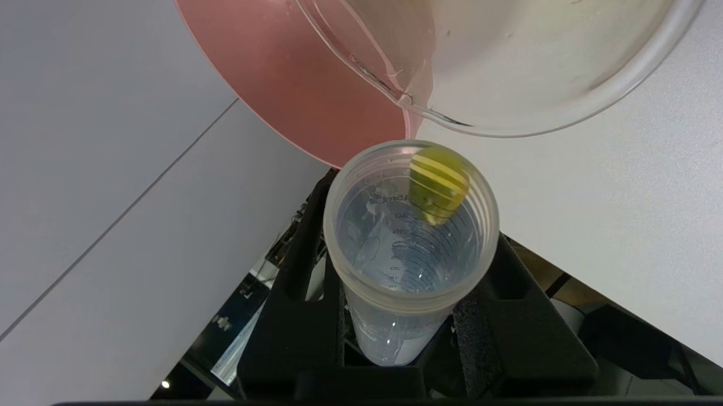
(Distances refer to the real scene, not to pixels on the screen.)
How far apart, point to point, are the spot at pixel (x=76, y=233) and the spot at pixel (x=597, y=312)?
approx 241.7 centimetres
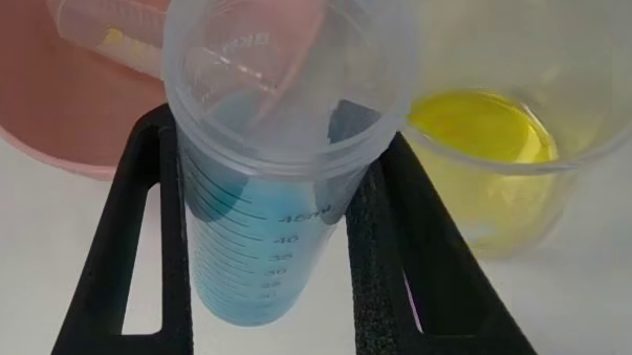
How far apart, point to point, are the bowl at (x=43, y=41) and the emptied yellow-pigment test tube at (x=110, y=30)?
approx 3.6 centimetres
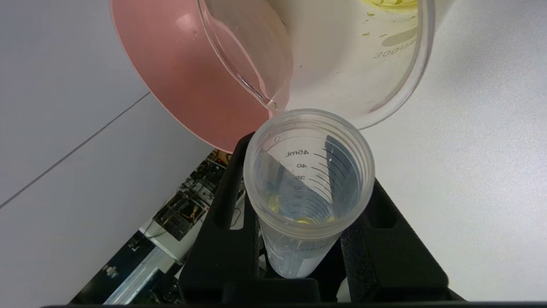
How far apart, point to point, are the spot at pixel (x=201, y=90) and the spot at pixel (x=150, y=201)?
approx 44.6 centimetres
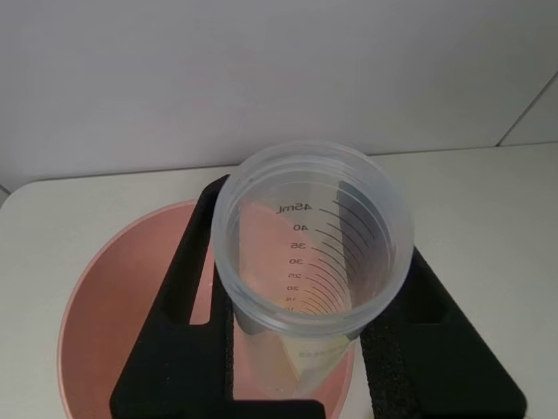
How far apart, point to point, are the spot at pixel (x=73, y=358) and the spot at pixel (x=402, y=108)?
approx 25.0 centimetres
